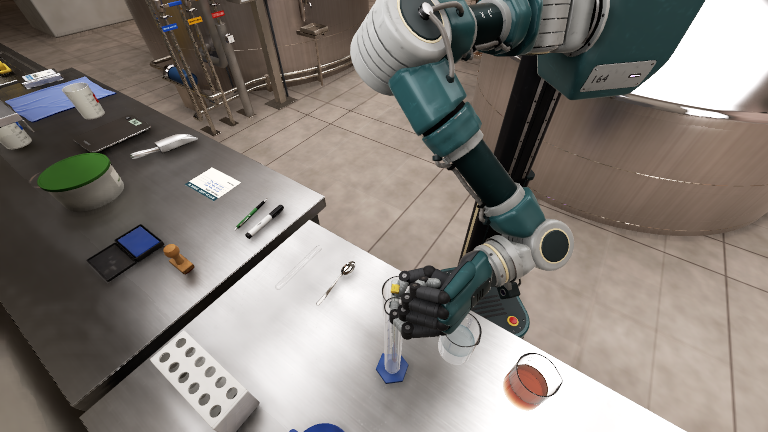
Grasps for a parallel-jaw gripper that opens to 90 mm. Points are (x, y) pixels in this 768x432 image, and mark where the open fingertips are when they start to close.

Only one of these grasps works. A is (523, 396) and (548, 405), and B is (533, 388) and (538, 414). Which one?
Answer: B

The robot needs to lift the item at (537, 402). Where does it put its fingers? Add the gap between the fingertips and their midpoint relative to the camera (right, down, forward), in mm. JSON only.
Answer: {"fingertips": [[504, 365], [543, 413]], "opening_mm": 88, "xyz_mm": [240, 297, 552]}

